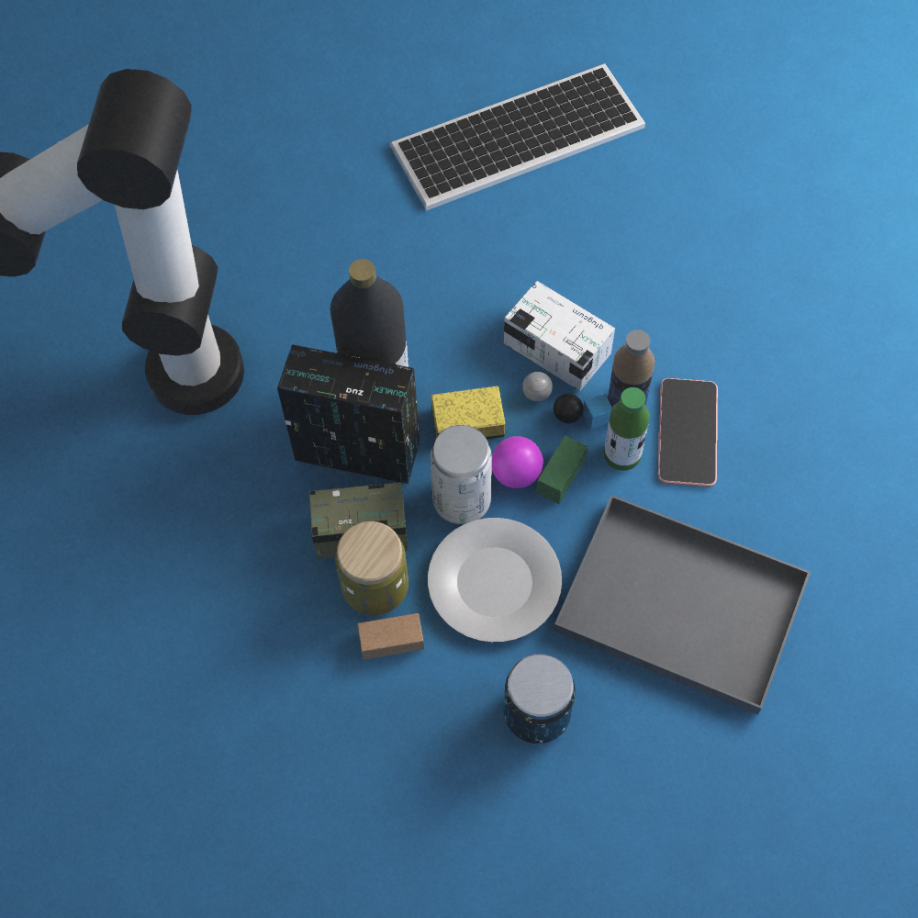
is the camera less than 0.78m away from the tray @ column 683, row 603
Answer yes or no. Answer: No
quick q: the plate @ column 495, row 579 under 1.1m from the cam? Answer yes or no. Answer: No
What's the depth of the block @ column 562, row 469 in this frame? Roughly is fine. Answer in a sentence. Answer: The range from the camera to the block @ column 562, row 469 is 1.8m.
